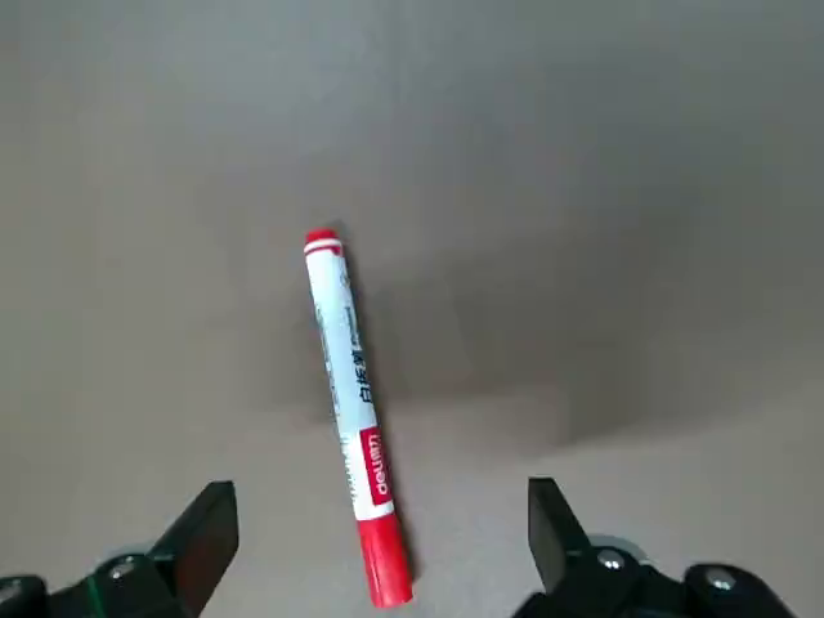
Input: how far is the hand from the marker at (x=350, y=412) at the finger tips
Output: Measured at the fingertips, my distance to the marker at (x=350, y=412) is 0.041 m.
